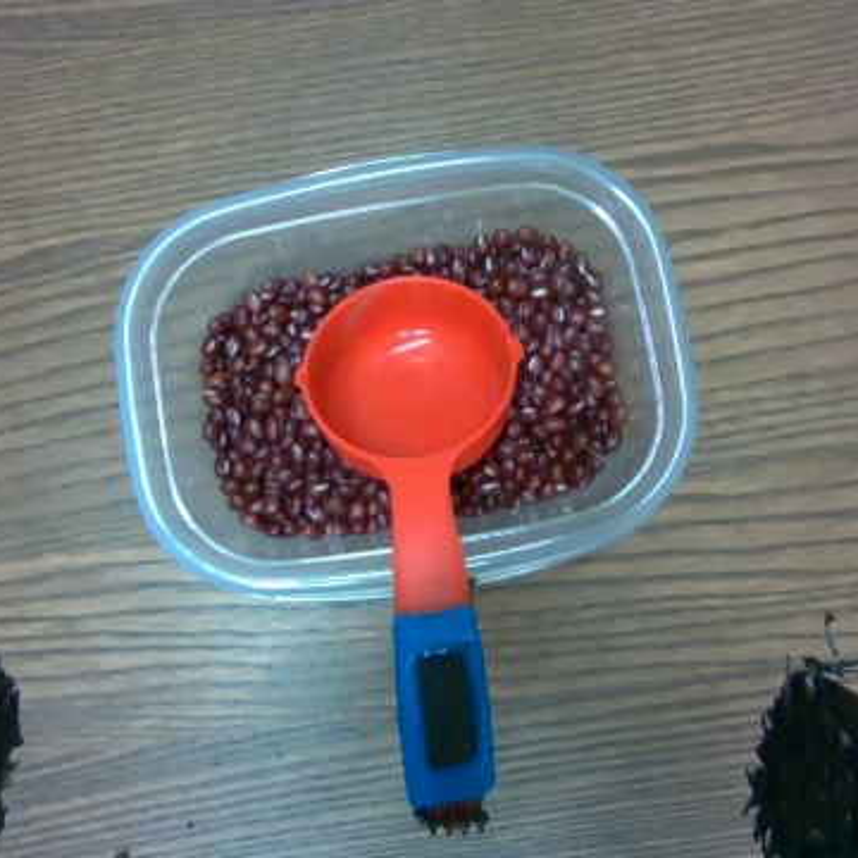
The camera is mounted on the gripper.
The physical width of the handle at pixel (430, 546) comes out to 0.7 in.
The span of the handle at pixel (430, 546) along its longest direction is 1.6 in.
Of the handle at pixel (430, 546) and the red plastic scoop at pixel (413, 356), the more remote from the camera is the red plastic scoop.
